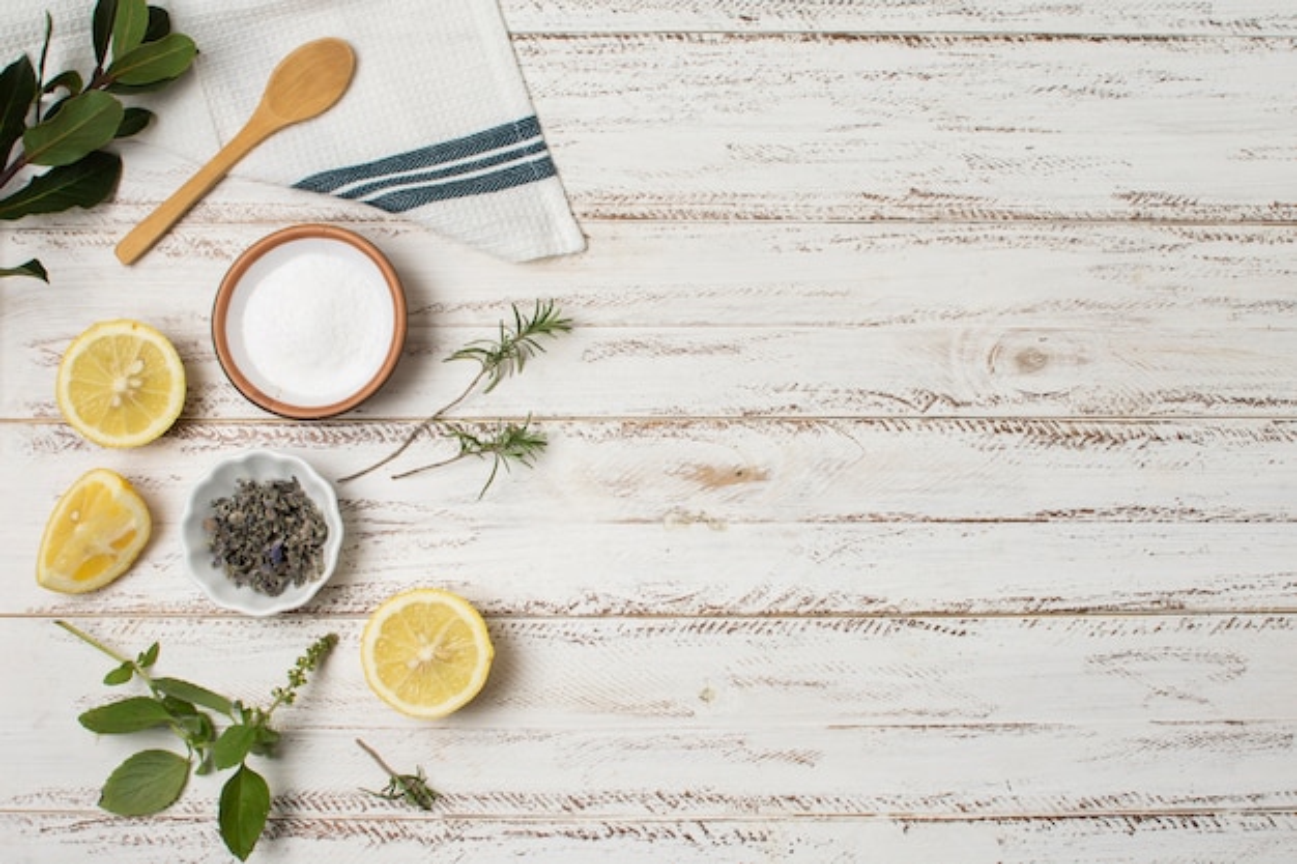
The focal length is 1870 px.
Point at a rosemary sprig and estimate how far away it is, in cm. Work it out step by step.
Position in the image: (487, 378)
Endpoints: (400, 477), (556, 307)
Apparent size = sqrt((556 - 400)^2 + (477 - 307)^2) = 231 px
True size: about 11.3 cm
Distance = focal length * true size / apparent size = 1870 * 11.3 / 231 = 91.5 cm
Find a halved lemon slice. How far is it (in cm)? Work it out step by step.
Position in the image: (121, 384)
Endpoints: (56, 388), (183, 380)
Apparent size = sqrt((183 - 56)^2 + (388 - 380)^2) = 127 px
True size: about 6.1 cm
Distance = focal length * true size / apparent size = 1870 * 6.1 / 127 = 89.8 cm
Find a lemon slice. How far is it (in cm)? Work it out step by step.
Position in the image: (425, 651)
Endpoints: (361, 637), (490, 670)
Apparent size = sqrt((490 - 361)^2 + (670 - 637)^2) = 133 px
True size: about 6.3 cm
Distance = focal length * true size / apparent size = 1870 * 6.3 / 133 = 88.6 cm
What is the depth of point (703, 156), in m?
0.93
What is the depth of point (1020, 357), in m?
0.93
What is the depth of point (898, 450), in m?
0.93
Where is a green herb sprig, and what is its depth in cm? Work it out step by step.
Position in the image: (197, 738)
Endpoints: (81, 715), (270, 755)
Apparent size = sqrt((270 - 81)^2 + (755 - 715)^2) = 193 px
True size: about 9.2 cm
Distance = focal length * true size / apparent size = 1870 * 9.2 / 193 = 89.1 cm
